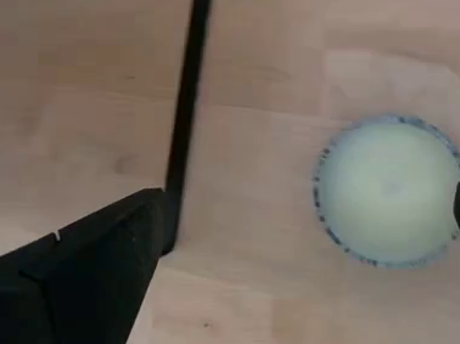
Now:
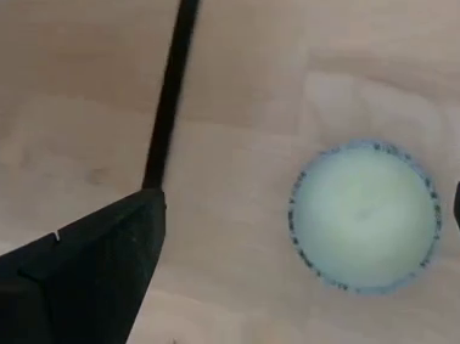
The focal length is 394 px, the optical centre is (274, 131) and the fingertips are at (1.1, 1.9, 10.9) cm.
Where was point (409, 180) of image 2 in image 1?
[436, 153]
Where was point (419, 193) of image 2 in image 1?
[447, 166]
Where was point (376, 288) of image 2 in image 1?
[406, 262]
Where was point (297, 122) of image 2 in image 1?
[318, 101]
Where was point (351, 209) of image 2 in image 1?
[377, 185]
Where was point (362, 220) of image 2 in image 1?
[389, 196]
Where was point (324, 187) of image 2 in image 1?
[349, 164]
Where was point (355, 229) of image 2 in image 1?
[383, 204]
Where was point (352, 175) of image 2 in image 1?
[377, 151]
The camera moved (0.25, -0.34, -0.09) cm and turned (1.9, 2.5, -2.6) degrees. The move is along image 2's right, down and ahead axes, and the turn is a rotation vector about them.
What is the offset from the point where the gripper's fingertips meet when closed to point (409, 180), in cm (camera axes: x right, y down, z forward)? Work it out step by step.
Same point in image 1: (436, 153)
Lens distortion: small
With the camera's turn undone = (436, 153) rotated by (-1.9, -2.5, 2.6) degrees = (415, 173)
Disparity in y = 173 − 180 = -7 px, too small to triangulate
Depth ≈ 15.6 cm
Right of the camera = (x − centre x) × depth / focal length = (409 − 274) × 15.6 / 394 = 5.3 cm
Down from the camera = (y − centre y) × depth / focal length = (180 − 131) × 15.6 / 394 = 1.9 cm
Offset = (right, down, depth) − fingertips = (5.3, 1.9, 15.6) − (1.1, 1.9, 10.9) = (4.2, 0.0, 4.7) cm
If I closed now, would that point be between the fingertips? no
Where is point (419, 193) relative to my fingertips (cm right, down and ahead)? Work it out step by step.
Same point in image 1: (447, 166)
Lens distortion: small
With the camera's turn undone = (447, 166) rotated by (-1.9, -2.5, 2.6) degrees = (425, 186)
Disparity in y = 186 − 193 = -7 px, too small to triangulate
Depth ≈ 15.5 cm
Right of the camera = (x − centre x) × depth / focal length = (419 − 274) × 15.5 / 394 = 5.7 cm
Down from the camera = (y − centre y) × depth / focal length = (193 − 131) × 15.5 / 394 = 2.4 cm
Offset = (right, down, depth) − fingertips = (5.7, 2.4, 15.5) − (1.1, 1.9, 10.9) = (4.6, 0.5, 4.6) cm
If I closed now, would that point be between the fingertips? no
